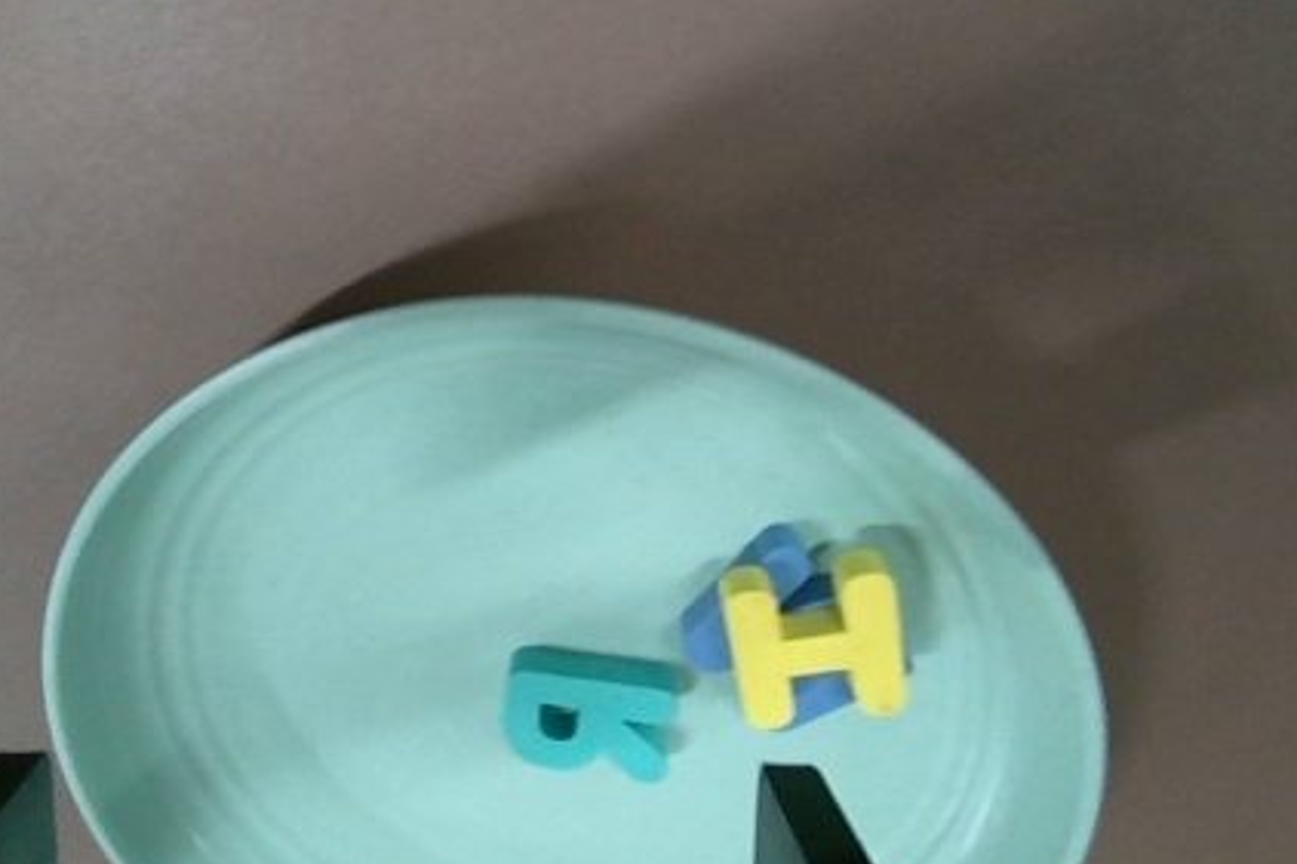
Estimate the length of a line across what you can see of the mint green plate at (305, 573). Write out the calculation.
True size ≈ 19.3 cm
Edges: (47, 696), (1098, 696)
Size in the image = 1098 - 47 = 1051 px
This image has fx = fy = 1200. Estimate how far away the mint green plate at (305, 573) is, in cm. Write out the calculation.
Distance from the camera = focal length × true size / size in the image = 1200 × 19.3 / 1051 = 22.0 cm
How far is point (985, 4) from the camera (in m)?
0.179
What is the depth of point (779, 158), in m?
0.194
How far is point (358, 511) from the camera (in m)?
0.233
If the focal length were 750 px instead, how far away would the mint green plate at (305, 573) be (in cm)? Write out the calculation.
Distance from the camera = focal length × true size / size in the image = 750 × 19.3 / 1051 = 13.8 cm
